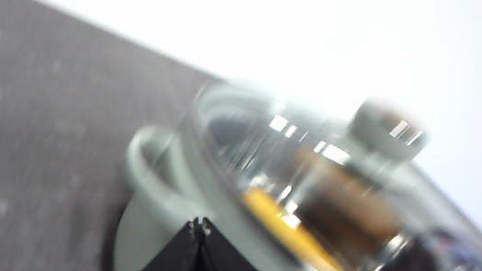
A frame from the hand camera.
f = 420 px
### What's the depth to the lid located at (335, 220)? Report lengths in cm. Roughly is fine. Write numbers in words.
Thirty-four centimetres

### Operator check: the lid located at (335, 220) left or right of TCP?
Right

